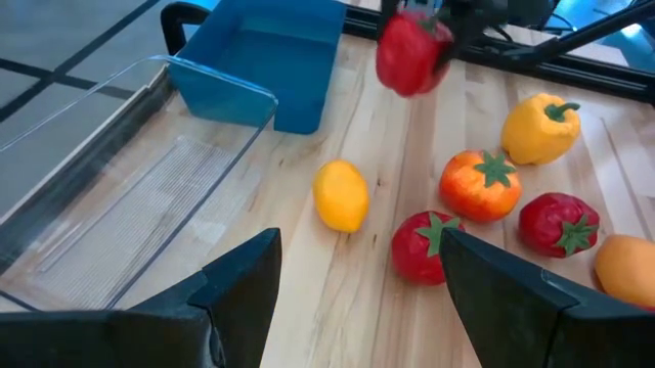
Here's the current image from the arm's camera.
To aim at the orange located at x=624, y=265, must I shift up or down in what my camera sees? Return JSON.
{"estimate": "down"}
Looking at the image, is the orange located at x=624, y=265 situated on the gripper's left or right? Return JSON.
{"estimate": "right"}
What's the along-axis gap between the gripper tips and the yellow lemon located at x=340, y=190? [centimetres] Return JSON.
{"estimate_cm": 20.1}
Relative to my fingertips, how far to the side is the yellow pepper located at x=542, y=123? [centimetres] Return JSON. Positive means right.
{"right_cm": 23.5}
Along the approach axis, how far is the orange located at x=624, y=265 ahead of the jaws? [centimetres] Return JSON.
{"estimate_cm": 16.8}
